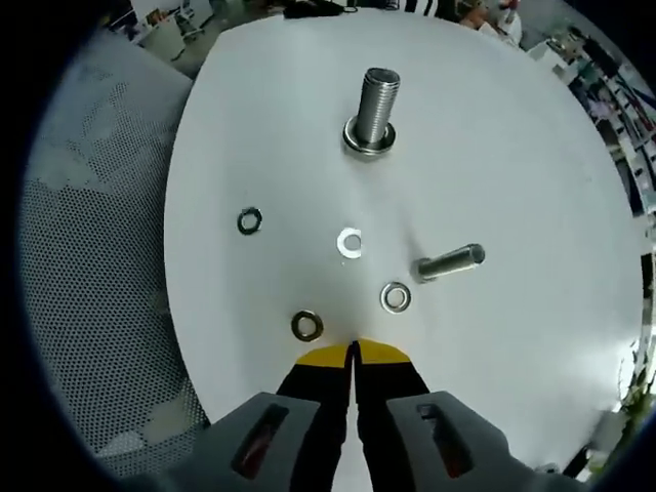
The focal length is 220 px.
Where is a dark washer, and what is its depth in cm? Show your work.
Pixel: (305, 326)
Edges: (299, 311), (314, 340)
Span in the image = √((314 - 299)² + (340 - 311)²) = 33 px
Real span ≈ 2.0 cm
Distance = focal length × real span / span in the image = 220 × 2.0 / 33 = 13.3 cm
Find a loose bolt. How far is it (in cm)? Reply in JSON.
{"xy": [449, 263], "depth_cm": 9.5}
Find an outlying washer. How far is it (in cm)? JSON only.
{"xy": [249, 219], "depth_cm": 13.8}
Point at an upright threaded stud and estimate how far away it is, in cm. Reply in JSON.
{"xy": [374, 97], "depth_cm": 9.8}
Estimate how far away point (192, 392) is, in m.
0.110
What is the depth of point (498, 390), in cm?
11.7
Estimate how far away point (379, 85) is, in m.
0.089
